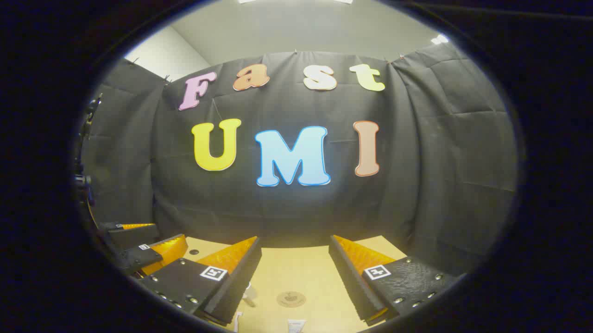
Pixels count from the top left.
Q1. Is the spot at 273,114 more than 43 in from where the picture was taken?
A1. No.

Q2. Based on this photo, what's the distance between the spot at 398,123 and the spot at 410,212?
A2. 23.1 in.

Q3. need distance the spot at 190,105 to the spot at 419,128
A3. 54.1 in.

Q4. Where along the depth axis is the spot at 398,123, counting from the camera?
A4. 25.8 in.

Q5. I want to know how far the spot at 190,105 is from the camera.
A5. 25.4 in.

